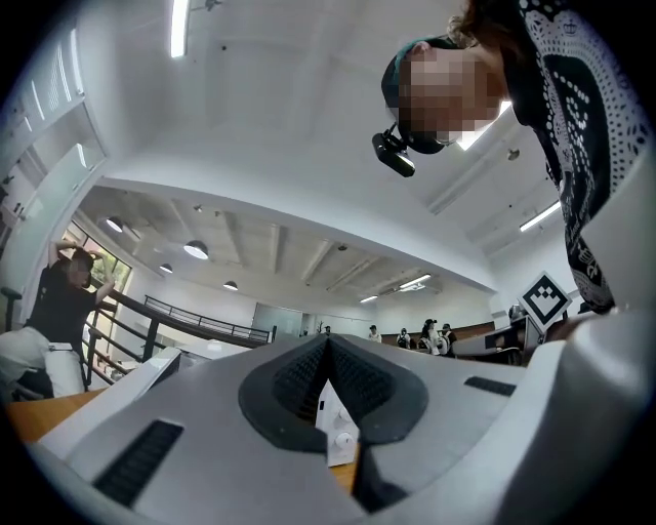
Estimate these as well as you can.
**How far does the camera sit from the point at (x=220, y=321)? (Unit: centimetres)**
about 406.1 centimetres

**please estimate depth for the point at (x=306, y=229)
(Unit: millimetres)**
about 1589 millimetres

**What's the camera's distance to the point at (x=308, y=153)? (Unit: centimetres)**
about 200.4 centimetres

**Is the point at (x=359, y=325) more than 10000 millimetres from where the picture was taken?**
no

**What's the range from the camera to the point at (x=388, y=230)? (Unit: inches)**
about 73.8 inches

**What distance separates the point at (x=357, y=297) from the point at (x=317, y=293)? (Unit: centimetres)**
about 155.0 centimetres

